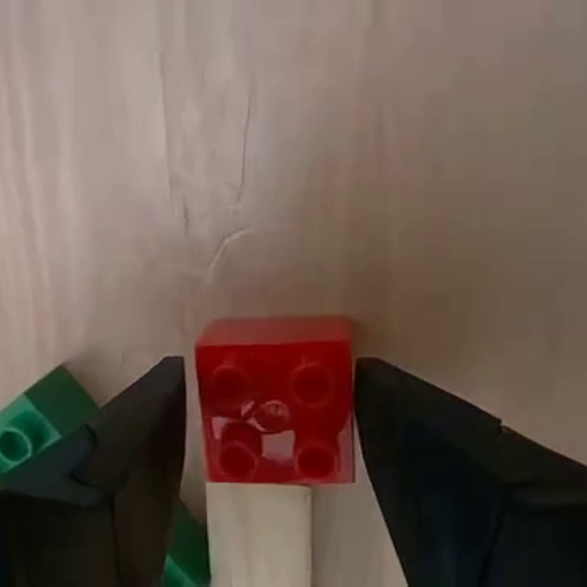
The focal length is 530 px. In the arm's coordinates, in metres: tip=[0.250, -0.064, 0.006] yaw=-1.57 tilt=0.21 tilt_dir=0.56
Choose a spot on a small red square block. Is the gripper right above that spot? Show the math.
Small red square block: at (276, 400)
Spot straight below the gripper: (268, 390)
Error right in the picture ≈ 0.002 m
Error up in the picture ≈ 0.000 m
Picture right, in the arm's axes = (cos(yaw), sin(yaw)) = (cos(-1.57), sin(-1.57)) = (0.001, -1.000)
Picture up, in the arm's axes = (-sin(yaw), cos(yaw)) = (1.000, 0.001)
Move = error right · picture right + error up · picture up = 0.002 · (0.001, -1.000) + 0.000 · (1.000, 0.001) = (0.000, -0.002) m
New position = tip + move = (0.250, -0.064) + (0.000, -0.002) = (0.250, -0.066) m
Length of the move = √(0.000² + (-0.002)²) = 0.002 m
Lined up (within 0.02 m)? 0.002 < 0.02, so yes
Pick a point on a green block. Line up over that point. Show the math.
Green block: at (20, 441)
Spot straight below the gripper: (268, 390)
Error right in the picture ≈ -0.057 m
Error up in the picture ≈ -0.015 m
Picture right, in the arm's axes = (cos(yaw), sin(yaw)) = (cos(-1.57), sin(-1.57)) = (0.001, -1.000)
Picture up, in the arm's axes = (-sin(yaw), cos(yaw)) = (1.000, 0.001)
Move = error right · picture right + error up · picture up = -0.057 · (0.001, -1.000) + (-0.015) · (1.000, 0.001) = (-0.015, 0.057) m
New position = tip + move = (0.250, -0.064) + (-0.015, 0.057) = (0.235, -0.007) m
Length of the move = √((-0.015)² + 0.057²) = 0.059 m
Already lined up (within 0.02 m)? 0.059 ≥ 0.02, so no
